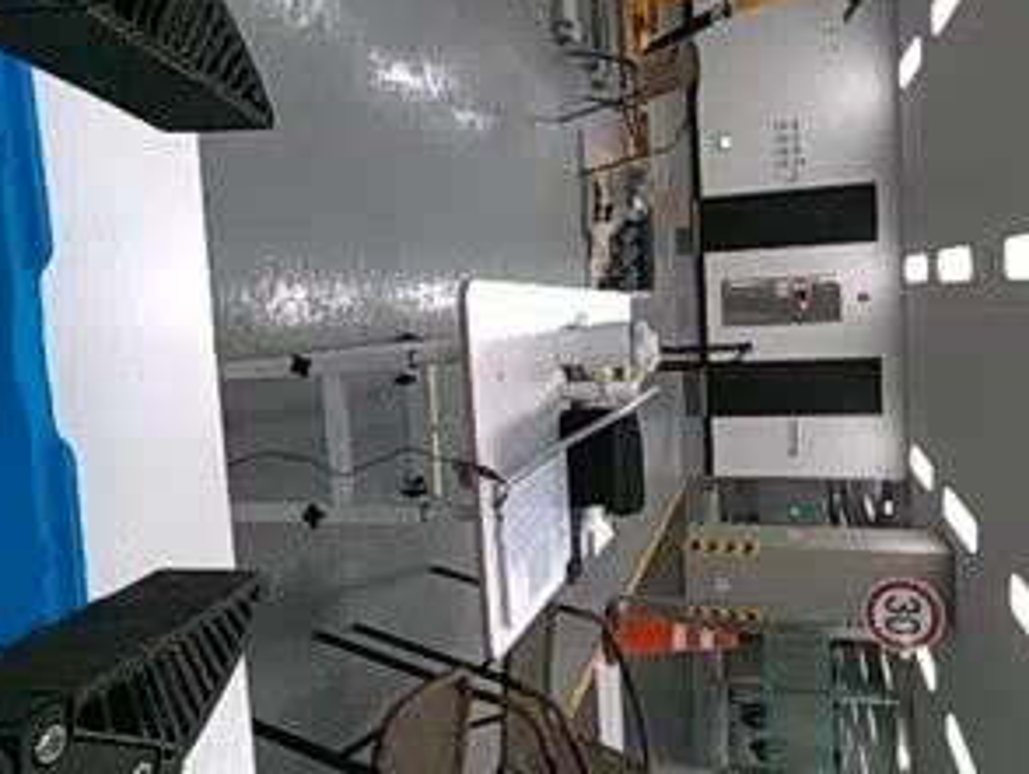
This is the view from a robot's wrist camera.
What's the distance between the round red-rimmed sign seen at (901, 607) and the orange cone seen at (649, 635)? Answer in a sentence. -> From the round red-rimmed sign seen at (901, 607) to the orange cone seen at (649, 635) it is 1.5m.
How wide is the round red-rimmed sign seen at (901, 607) from the gripper's point of view? Answer in a sentence. -> Edge to edge, the round red-rimmed sign seen at (901, 607) spans 0.4m.
Find the distance between the round red-rimmed sign seen at (901, 607) and the camera. Answer in a sentence. -> The round red-rimmed sign seen at (901, 607) appears at a camera distance of 4.5m.
Give me the depth of the orange cone seen at (649, 635). Answer in a sentence. -> Along the camera's viewing axis, the orange cone seen at (649, 635) is 4.7m out.
